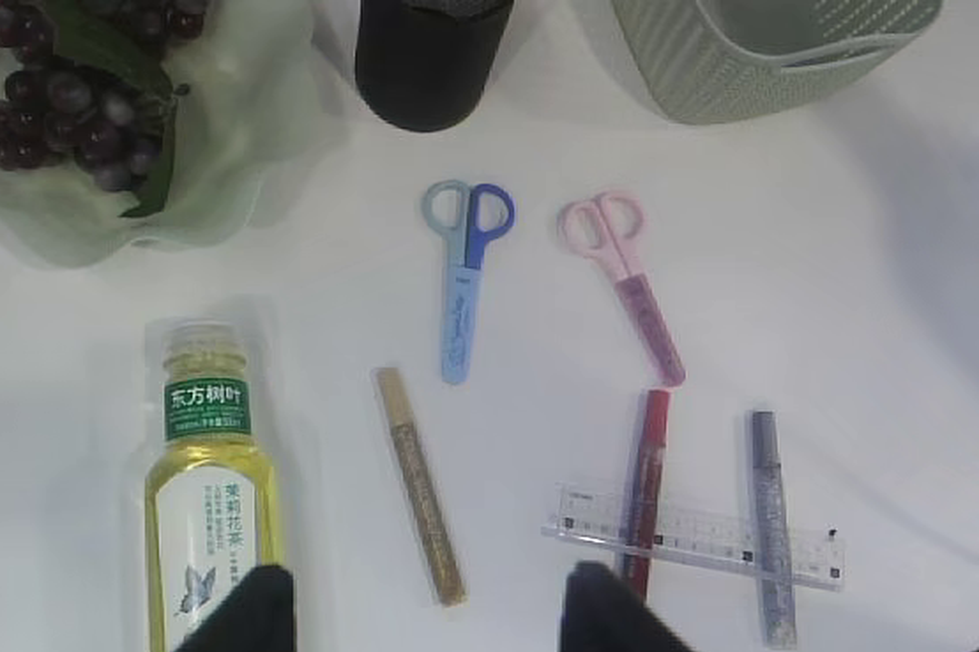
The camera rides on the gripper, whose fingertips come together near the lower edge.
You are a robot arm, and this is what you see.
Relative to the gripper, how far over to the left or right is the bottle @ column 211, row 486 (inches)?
left by 3.8
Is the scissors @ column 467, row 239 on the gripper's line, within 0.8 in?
No
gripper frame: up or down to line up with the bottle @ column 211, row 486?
down
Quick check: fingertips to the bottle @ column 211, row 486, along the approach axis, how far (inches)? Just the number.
9.9
